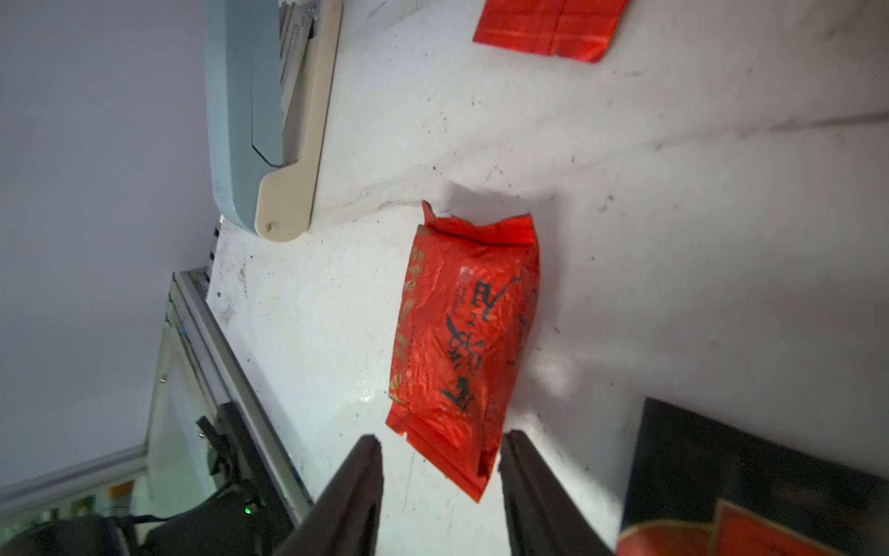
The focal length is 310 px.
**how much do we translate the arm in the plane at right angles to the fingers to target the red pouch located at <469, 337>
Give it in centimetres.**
Right 1.0 cm and up 2.0 cm.

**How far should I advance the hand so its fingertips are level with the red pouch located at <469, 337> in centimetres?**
2.6 cm.

